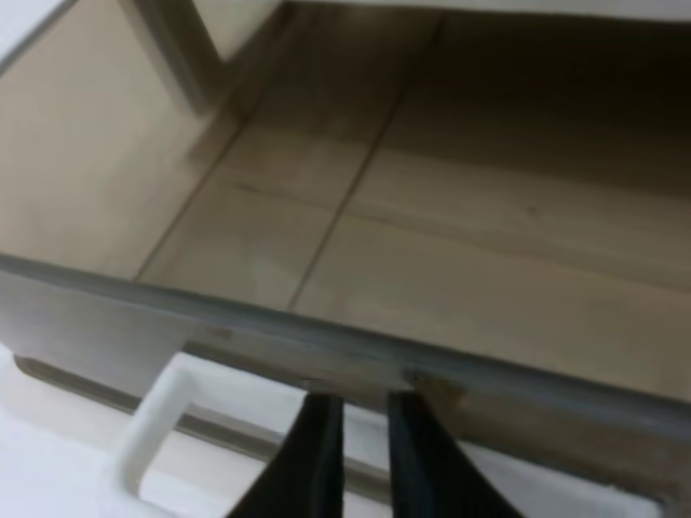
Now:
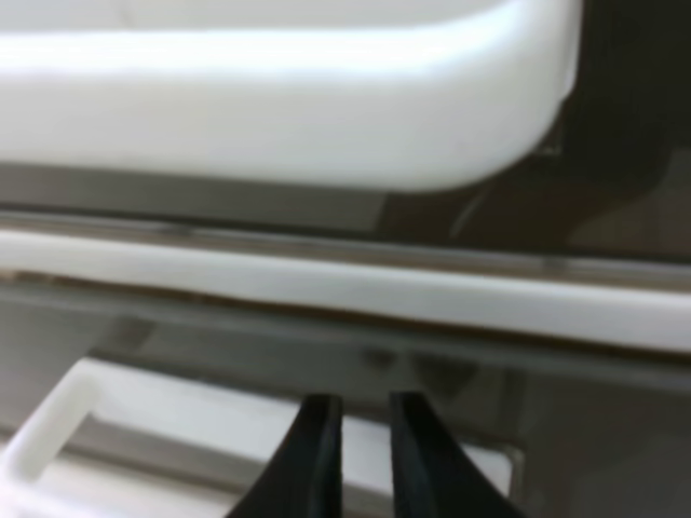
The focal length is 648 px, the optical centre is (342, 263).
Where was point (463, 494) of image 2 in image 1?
on the gripper
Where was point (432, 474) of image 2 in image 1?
on the gripper
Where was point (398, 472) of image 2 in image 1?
on the gripper
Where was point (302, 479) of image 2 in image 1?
on the gripper
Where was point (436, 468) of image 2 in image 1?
on the gripper
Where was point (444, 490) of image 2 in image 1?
on the gripper
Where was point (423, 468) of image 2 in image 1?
on the gripper
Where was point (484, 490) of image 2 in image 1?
on the gripper
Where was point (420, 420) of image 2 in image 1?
on the gripper
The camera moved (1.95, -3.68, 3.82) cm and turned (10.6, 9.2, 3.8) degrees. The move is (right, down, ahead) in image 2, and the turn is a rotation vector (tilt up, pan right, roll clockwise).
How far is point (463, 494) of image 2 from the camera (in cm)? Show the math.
Match in image 1: it moves with the camera, so can't triangulate
Depth by eye ≈ 8.2 cm
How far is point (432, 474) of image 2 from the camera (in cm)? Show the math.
Match in image 1: it moves with the camera, so can't triangulate
Depth by eye ≈ 8.7 cm
